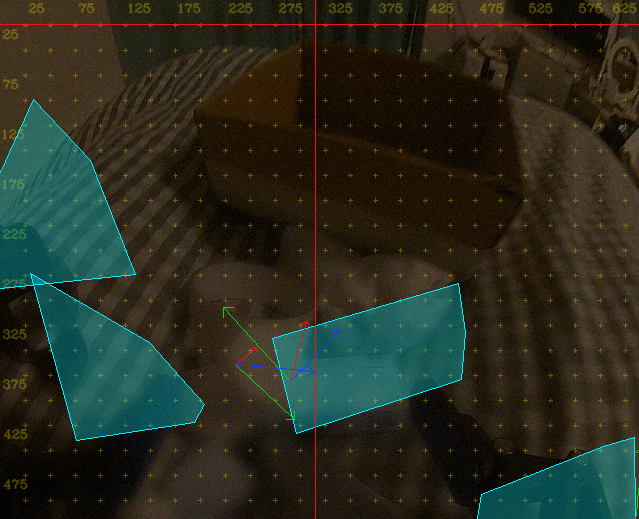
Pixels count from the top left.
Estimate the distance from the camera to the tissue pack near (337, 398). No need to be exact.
The camera is 14 cm from the tissue pack near (337, 398).
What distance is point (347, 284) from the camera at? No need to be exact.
Depth: 18 cm.
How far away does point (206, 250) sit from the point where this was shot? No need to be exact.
Close to 23 cm.
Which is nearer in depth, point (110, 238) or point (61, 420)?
Point (61, 420) sits closer.
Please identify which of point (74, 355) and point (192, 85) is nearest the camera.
Point (74, 355) is closest.
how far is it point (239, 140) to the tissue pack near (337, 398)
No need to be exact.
Best guess: 16 cm.
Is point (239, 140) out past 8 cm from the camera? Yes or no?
yes
